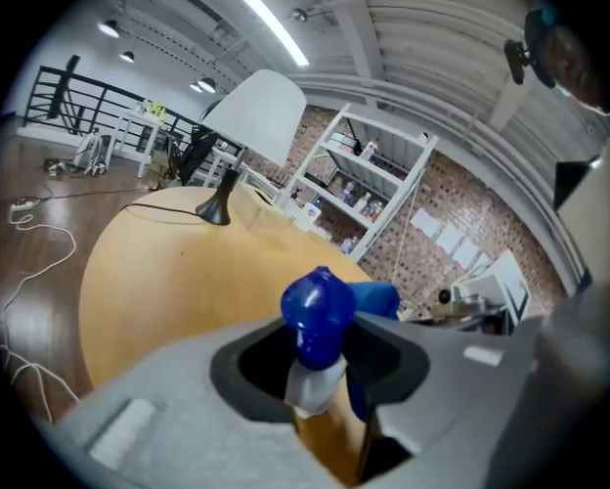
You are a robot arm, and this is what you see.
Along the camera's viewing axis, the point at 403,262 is 1398mm out.
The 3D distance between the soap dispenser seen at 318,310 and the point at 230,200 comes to 571mm.
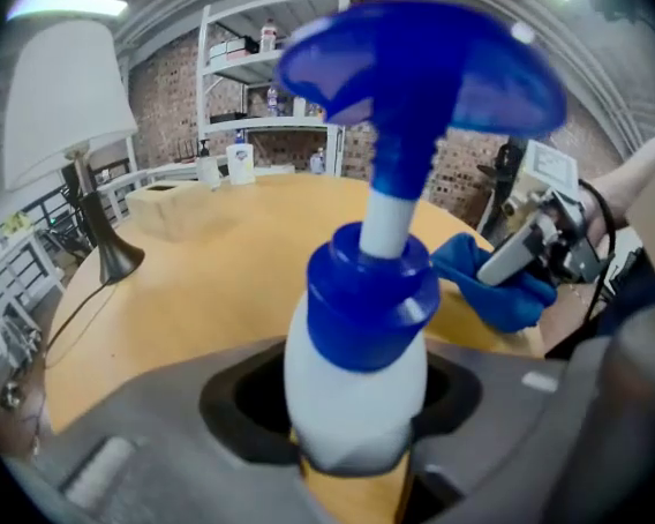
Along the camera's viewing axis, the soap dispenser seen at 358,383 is 64mm out.
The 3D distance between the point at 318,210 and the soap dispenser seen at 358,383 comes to 377mm.
